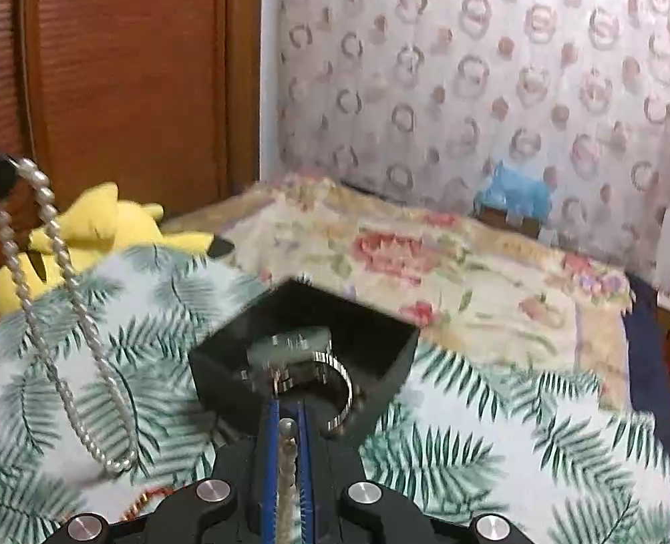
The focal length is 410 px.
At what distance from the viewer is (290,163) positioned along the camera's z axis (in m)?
2.454

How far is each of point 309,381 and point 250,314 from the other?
0.073 meters

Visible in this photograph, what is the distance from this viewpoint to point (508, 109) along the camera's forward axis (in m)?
1.782

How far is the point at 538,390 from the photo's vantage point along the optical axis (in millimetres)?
336

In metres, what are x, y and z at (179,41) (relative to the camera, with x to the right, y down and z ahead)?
(-0.458, -0.735, 1.077)

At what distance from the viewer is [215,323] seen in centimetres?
39.2

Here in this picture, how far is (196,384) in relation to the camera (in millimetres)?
289

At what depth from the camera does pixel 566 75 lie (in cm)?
156.2

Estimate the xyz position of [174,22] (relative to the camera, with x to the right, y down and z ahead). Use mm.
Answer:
(-463, -784, 1028)

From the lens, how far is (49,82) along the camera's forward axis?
744mm

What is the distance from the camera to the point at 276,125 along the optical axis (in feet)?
7.800

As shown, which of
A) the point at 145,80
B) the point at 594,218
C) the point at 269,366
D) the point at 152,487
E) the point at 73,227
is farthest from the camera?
the point at 594,218

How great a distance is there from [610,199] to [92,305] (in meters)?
2.086

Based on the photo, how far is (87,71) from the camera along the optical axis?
83.8cm

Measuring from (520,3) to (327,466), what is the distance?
2.148 metres

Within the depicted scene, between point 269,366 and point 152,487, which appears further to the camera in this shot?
point 269,366

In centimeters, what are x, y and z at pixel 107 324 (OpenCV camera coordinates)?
(-23.4, 5.1, 37.6)

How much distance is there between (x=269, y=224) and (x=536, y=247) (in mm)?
901

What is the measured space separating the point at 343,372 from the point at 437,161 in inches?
76.24

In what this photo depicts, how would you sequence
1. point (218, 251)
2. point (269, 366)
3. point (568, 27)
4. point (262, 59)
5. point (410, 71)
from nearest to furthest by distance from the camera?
point (269, 366) < point (218, 251) < point (568, 27) < point (410, 71) < point (262, 59)

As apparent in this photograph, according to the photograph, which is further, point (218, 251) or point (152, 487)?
point (218, 251)

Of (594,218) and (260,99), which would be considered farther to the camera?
(260,99)

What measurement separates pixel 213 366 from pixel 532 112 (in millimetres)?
1993
